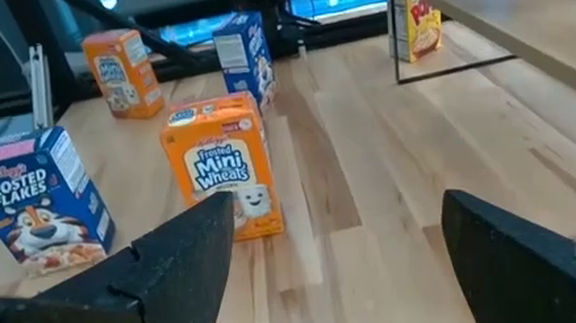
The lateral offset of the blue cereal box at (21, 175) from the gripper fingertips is 0.233 m left.
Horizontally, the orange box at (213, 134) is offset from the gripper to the left.
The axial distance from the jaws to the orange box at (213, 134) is 0.207 m.
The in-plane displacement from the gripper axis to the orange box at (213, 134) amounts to 0.079 m left and 0.058 m down.
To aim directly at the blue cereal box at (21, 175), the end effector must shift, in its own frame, down.
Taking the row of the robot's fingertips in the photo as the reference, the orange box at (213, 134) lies above it.
